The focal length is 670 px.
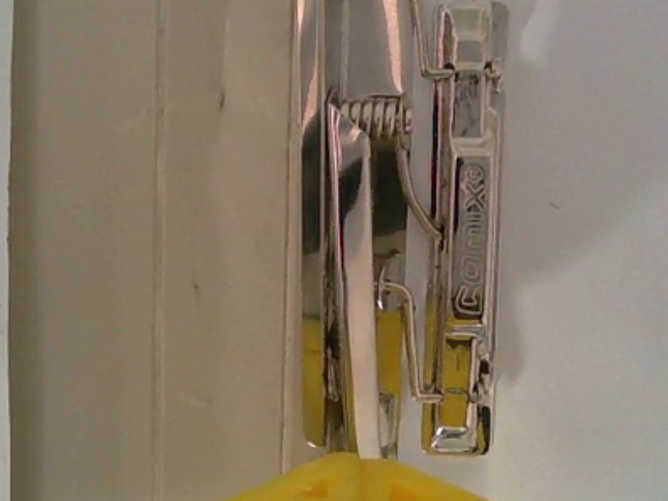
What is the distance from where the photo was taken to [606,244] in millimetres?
102

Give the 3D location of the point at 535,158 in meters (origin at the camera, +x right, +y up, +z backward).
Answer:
(0.030, 0.014, -0.099)

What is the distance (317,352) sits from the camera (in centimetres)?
9.8

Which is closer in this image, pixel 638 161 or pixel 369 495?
pixel 369 495

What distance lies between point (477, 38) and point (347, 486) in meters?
0.07

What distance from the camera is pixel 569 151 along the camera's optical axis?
0.10 m

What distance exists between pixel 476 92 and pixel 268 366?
5.1cm

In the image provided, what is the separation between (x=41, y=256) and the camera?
9.8cm

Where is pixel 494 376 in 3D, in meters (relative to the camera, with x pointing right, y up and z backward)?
(0.025, -0.019, -0.102)

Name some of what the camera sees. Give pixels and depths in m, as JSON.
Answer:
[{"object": "folder", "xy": [154, 165], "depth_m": 0.097}]

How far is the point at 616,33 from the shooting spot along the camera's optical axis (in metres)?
0.10

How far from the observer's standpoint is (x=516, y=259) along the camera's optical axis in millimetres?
101

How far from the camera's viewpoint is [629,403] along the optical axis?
104 millimetres

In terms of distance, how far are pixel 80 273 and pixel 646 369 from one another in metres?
0.09

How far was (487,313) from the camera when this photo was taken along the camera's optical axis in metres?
0.10
